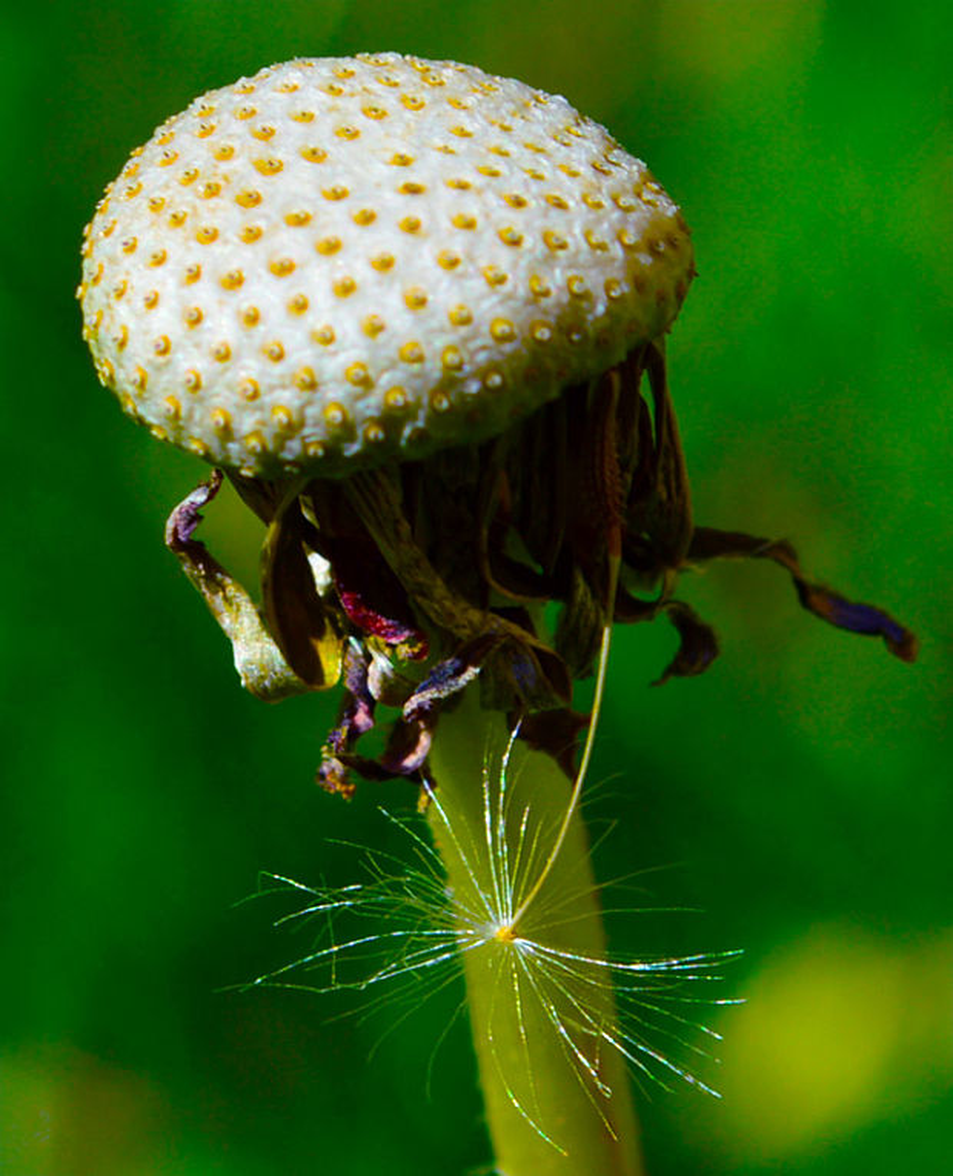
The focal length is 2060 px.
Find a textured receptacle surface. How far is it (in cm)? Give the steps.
Pixel: (371, 262)
Edge pixels: (85, 303), (684, 225)
Apparent size = √((684 - 85)² + (303 - 225)²) = 604 px
Actual size ≈ 1.5 cm
Depth = focal length × actual size / apparent size = 2060 × 1.5 / 604 = 5.1 cm
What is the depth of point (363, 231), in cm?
5.0
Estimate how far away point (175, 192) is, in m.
0.053
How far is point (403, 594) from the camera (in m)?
0.055
